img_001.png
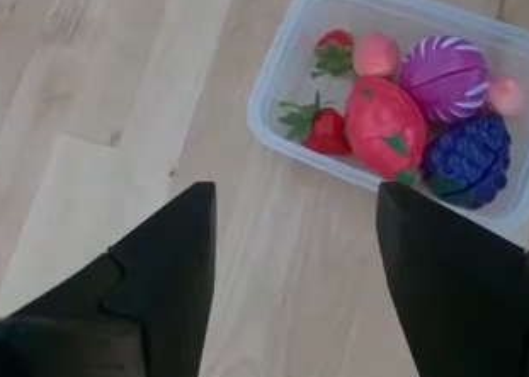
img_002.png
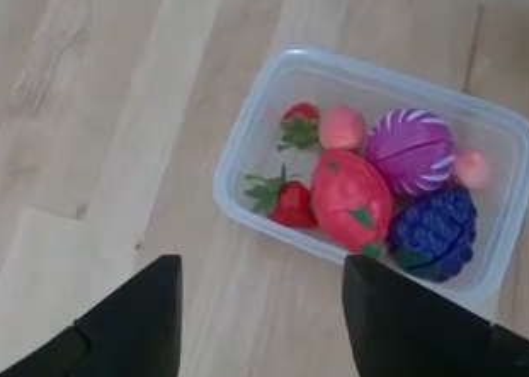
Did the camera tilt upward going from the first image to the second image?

Yes.

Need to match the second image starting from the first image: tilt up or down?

Up.

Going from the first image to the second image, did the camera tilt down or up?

Up.

